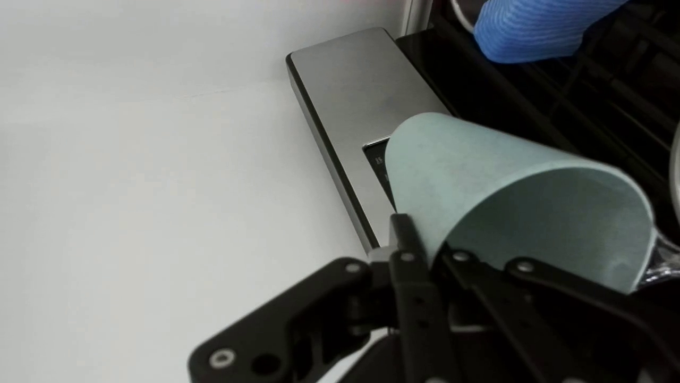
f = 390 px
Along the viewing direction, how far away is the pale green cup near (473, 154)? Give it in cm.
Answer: 15.3 centimetres
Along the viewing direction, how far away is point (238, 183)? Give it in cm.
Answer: 63.2 centimetres
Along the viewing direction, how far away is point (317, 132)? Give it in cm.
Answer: 55.5 centimetres
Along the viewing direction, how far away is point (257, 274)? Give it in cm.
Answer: 53.6 centimetres
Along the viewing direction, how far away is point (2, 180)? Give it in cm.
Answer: 63.7 centimetres
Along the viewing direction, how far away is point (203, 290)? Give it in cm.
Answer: 52.4 centimetres
